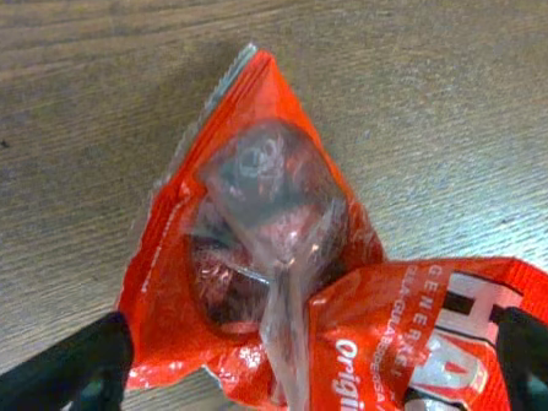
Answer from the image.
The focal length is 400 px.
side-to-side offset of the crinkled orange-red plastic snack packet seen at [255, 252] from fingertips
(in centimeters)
Left 1.5 cm.
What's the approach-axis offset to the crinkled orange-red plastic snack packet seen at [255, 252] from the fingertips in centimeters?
1.6 cm.
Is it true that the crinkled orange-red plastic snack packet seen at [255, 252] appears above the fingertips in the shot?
Yes.
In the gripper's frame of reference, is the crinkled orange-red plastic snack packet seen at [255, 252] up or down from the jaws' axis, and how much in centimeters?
Up 1.2 cm.
